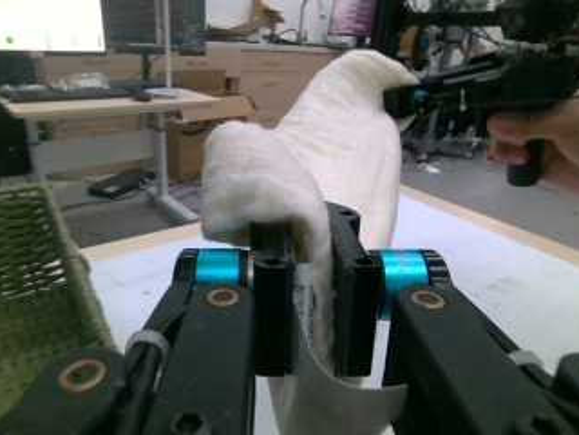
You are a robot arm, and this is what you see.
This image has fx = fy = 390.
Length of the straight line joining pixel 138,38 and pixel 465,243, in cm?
~161.3 centimeters.

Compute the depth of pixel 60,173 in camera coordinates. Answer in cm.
~238.2 centimeters.

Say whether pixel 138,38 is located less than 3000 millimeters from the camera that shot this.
Yep.

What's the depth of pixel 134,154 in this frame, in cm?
~194.7 centimeters.

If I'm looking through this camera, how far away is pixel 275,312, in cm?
~8.3 centimeters.

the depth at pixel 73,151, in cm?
~174.4 centimeters.

